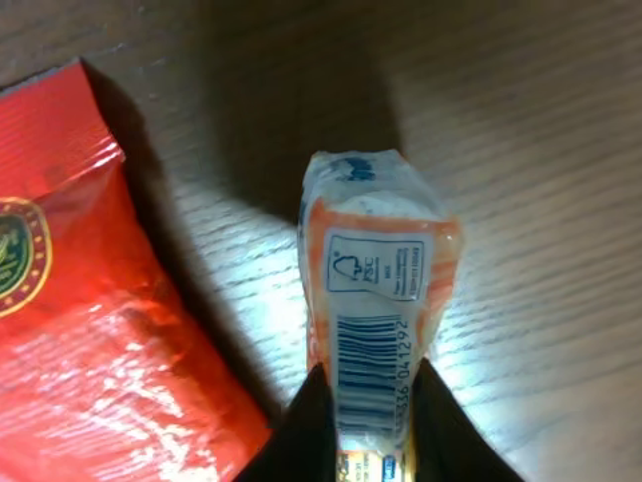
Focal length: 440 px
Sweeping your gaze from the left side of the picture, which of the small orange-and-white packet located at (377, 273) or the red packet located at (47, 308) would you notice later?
the small orange-and-white packet
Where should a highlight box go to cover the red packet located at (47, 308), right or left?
left
